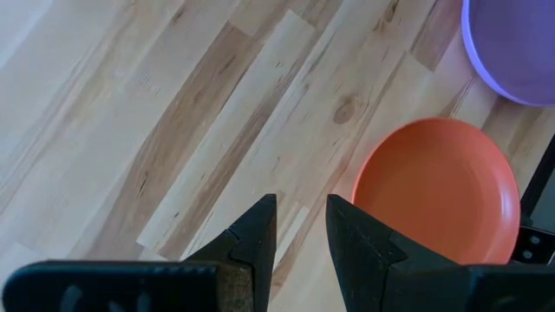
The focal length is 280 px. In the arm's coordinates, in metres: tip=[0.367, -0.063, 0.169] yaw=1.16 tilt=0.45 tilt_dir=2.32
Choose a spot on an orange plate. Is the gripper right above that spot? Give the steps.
Orange plate: at (434, 191)
Where the gripper would land: (257, 187)
Error right in the picture: about 0.202 m
Error up in the picture: about -0.006 m
Picture right, in the arm's axes = (cos(yaw), sin(yaw)) = (cos(1.16), sin(1.16)) = (0.399, 0.917)
Picture up, in the arm's axes = (-sin(yaw), cos(yaw)) = (-0.917, 0.399)
Move = error right * picture right + error up * picture up = 0.202 * (0.399, 0.917) + (-0.006) * (-0.917, 0.399) = (0.086, 0.183) m
Goal = tip + move = (0.367, -0.063) + (0.086, 0.183) = (0.453, 0.120) m
Distance to move = sqrt(0.086^2 + 0.183^2) = 0.202 m
Lined up (within 0.02 m)? 0.202 >= 0.02, so no
